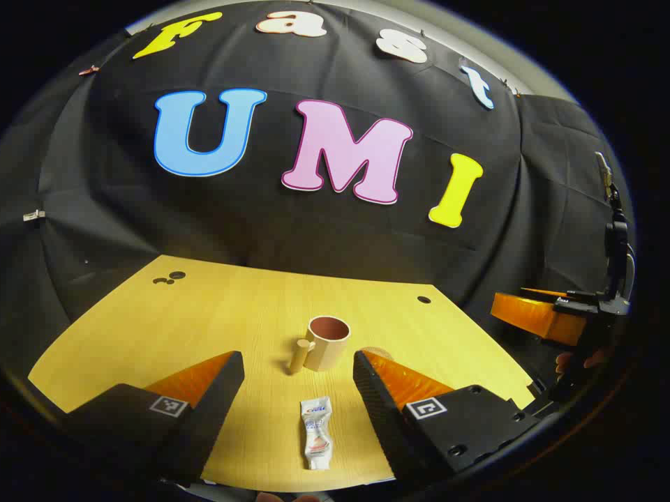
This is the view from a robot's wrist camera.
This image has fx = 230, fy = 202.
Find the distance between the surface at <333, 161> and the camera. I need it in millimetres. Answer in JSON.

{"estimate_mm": 591}

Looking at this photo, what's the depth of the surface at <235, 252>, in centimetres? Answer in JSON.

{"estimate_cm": 67.8}

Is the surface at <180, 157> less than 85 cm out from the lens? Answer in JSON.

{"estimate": true}

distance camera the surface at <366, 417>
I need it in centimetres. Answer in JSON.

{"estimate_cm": 27.5}

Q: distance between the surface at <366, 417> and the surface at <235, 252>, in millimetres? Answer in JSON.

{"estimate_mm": 641}

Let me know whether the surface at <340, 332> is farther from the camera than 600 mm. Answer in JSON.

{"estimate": false}

